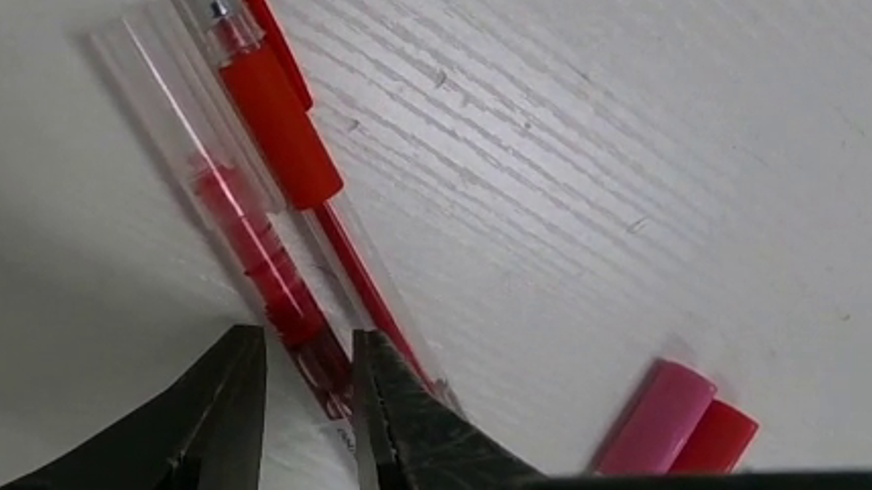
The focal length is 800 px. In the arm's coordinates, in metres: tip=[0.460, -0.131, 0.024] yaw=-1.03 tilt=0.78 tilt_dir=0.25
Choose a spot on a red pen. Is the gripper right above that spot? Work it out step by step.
Red pen: pixel (220, 1)
Going straight down, the gripper lands at: (302, 340)
Offset right in the image ≈ -0.014 m
Offset up in the image ≈ 0.062 m
Image right, in the arm's axes = (cos(yaw), sin(yaw)) = (cos(-1.03), sin(-1.03)) = (0.515, -0.857)
Image up, in the arm's axes = (-sin(yaw), cos(yaw)) = (0.857, 0.515)
Move = offset right · image right + offset up · image up = -0.014 · (0.515, -0.857) + 0.062 · (0.857, 0.515) = (0.046, 0.044) m
Goal = tip + move = (0.460, -0.131) + (0.046, 0.044) = (0.506, -0.087) m
Distance to move = √(0.046² + 0.044²) = 0.064 m
Lined up (within 0.02 m)? 0.064 ≥ 0.02, so no
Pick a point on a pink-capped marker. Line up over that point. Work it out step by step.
Pink-capped marker: pixel (649, 438)
Going straight down, the gripper lands at: (302, 340)
Offset right in the image ≈ 0.076 m
Offset up in the image ≈ -0.027 m
Image right, in the arm's axes = (cos(yaw), sin(yaw)) = (cos(-1.03), sin(-1.03)) = (0.515, -0.857)
Image up, in the arm's axes = (-sin(yaw), cos(yaw)) = (0.857, 0.515)
Move = offset right · image right + offset up · image up = 0.076 · (0.515, -0.857) + (-0.027) · (0.857, 0.515) = (0.016, -0.079) m
Goal = tip + move = (0.460, -0.131) + (0.016, -0.079) = (0.476, -0.210) m
Distance to move = √(0.016² + (-0.079)²) = 0.081 m
Lined up already (within 0.02 m)? 0.081 ≥ 0.02, so no
